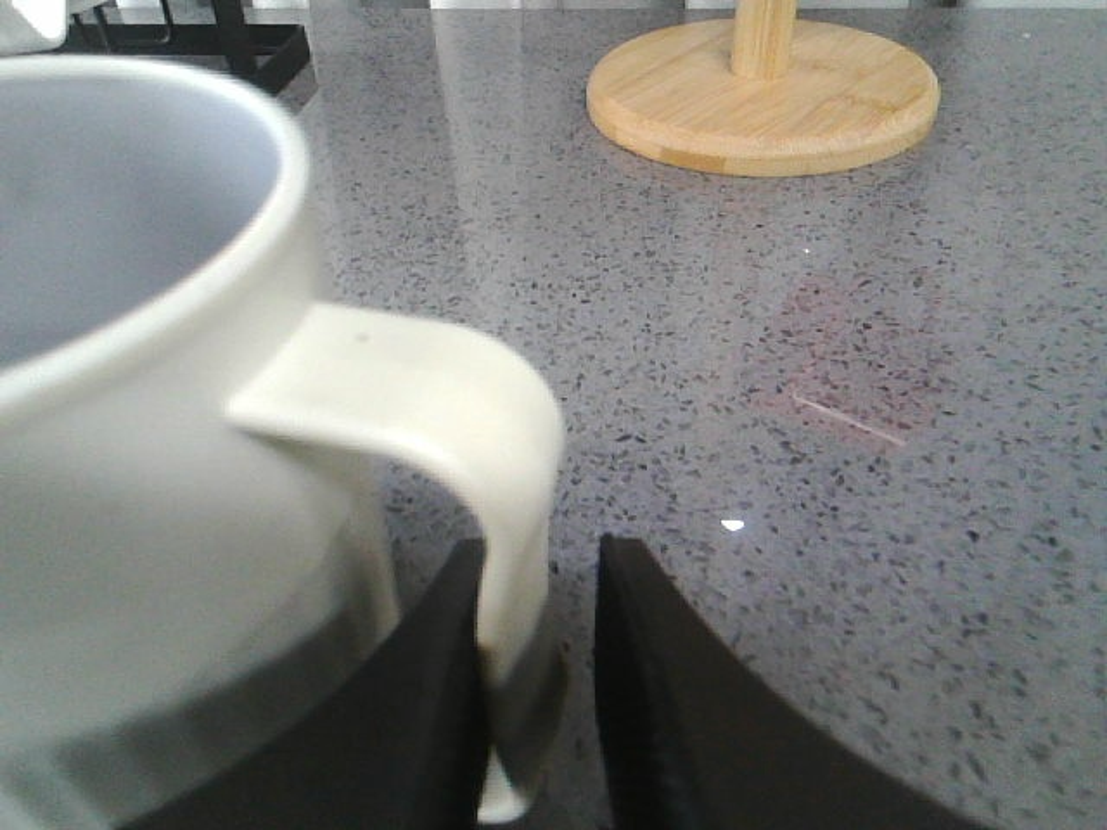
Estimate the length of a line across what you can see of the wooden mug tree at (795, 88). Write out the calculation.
Actual span ≈ 12.9 cm
Endpoints: (588, 88), (938, 88)
Span in the image = 938 - 588 = 350 px
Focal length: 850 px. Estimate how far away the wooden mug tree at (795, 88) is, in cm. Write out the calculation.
Depth = focal length · actual span / span in the image = 850 · 12.9 / 350 = 31.3 cm
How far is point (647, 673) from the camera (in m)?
0.080
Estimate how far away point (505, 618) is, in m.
0.091
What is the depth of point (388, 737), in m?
0.068
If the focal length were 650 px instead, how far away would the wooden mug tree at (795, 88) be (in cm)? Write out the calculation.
Depth = focal length · actual span / span in the image = 650 · 12.9 / 350 = 24.0 cm
